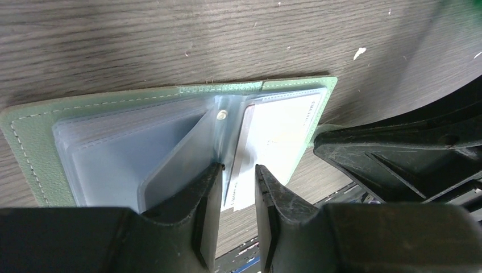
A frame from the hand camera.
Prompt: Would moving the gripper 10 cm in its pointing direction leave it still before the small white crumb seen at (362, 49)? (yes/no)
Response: no

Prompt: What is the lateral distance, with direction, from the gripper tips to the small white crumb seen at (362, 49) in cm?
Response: right: 8.0 cm

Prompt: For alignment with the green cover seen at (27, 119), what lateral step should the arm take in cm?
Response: left: 6.9 cm

